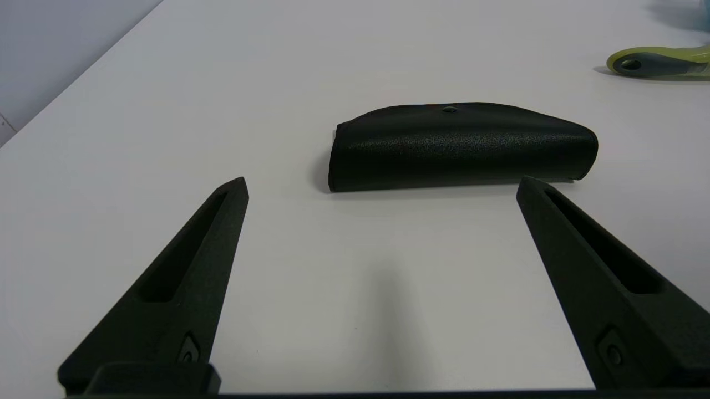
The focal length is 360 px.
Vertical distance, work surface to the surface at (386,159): 1 inch.
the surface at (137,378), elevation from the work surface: 4 inches.
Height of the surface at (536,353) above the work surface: 0 inches.
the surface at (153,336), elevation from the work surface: 4 inches.
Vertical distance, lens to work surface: 7 inches.
